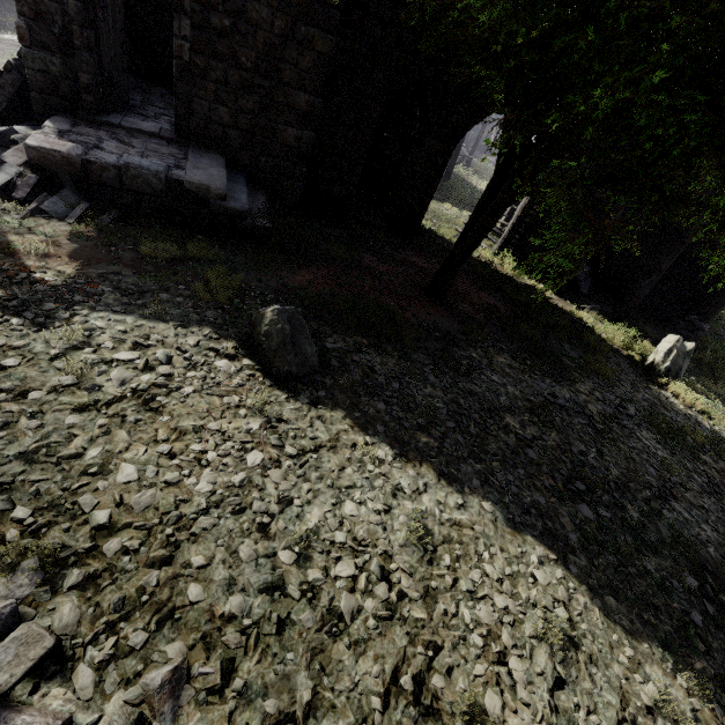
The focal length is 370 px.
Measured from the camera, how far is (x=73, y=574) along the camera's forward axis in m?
2.82

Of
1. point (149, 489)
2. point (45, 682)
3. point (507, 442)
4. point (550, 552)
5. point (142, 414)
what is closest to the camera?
point (45, 682)

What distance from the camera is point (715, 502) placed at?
714 centimetres

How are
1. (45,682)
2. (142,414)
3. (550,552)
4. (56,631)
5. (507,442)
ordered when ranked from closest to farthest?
1. (45,682)
2. (56,631)
3. (142,414)
4. (550,552)
5. (507,442)

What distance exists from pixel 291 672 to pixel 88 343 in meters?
4.34

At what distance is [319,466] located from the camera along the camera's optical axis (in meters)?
4.42

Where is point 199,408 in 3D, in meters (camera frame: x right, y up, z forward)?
(-1.97, -0.56, 4.47)

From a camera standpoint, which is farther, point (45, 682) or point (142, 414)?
point (142, 414)

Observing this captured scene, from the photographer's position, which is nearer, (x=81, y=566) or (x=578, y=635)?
(x=81, y=566)

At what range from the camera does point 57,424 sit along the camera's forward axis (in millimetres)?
3723

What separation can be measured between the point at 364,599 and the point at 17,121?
12.4 meters

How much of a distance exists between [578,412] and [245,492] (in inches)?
277

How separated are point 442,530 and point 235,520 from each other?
234cm

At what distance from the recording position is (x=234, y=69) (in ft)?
27.9

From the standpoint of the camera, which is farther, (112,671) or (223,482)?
(223,482)

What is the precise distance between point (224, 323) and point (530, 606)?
18.3ft

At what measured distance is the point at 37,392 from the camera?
391cm

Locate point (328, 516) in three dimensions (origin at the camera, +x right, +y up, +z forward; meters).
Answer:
(-0.36, -1.65, 3.96)

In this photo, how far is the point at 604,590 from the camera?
14.8 feet

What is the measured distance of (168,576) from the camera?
9.96 ft

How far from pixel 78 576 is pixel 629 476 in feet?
26.3

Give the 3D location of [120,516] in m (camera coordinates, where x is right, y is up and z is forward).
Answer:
(-2.13, -1.36, 3.27)

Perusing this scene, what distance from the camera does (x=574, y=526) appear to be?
17.0 ft
